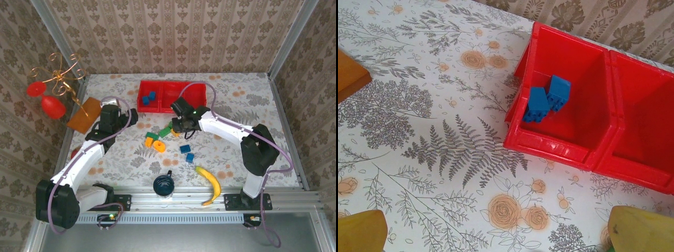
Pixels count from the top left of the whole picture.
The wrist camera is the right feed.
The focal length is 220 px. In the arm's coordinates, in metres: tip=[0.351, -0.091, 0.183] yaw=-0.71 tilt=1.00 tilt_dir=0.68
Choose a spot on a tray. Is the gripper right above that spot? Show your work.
Tray: pixel (554, 150)
Going straight down, the gripper lands at: (454, 247)
Offset right in the picture ≈ 0.110 m
Offset up in the picture ≈ 0.107 m
Picture right, in the arm's axes = (cos(yaw), sin(yaw)) = (cos(-0.71), sin(-0.71)) = (0.758, -0.652)
Picture up, in the arm's axes = (-sin(yaw), cos(yaw)) = (0.652, 0.758)
Move = offset right × picture right + offset up × picture up = 0.110 × (0.758, -0.652) + 0.107 × (0.652, 0.758) = (0.153, 0.009) m
New position = tip + move = (0.351, -0.091) + (0.153, 0.009) = (0.504, -0.082) m
Length of the move = √(0.153² + 0.009²) = 0.153 m
Lined up (within 0.02 m)? 0.153 ≥ 0.02, so no
